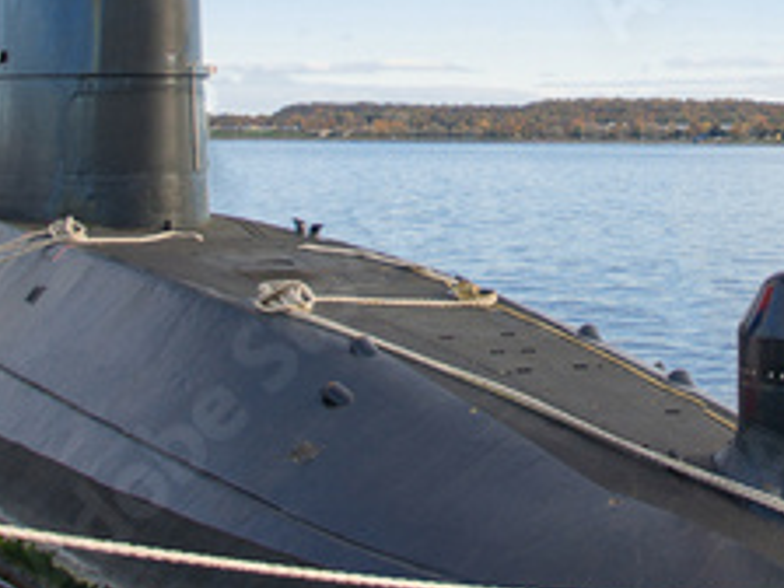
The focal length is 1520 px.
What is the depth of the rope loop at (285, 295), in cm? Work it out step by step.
Edge pixels: (255, 297), (316, 296)
Real size ≈ 34.8 cm
Size in pixels = √((316 - 255)² + (297 - 296)²) = 61 px
Depth = focal length · real size / size in pixels = 1520 · 34.8 / 61 = 867.1 cm
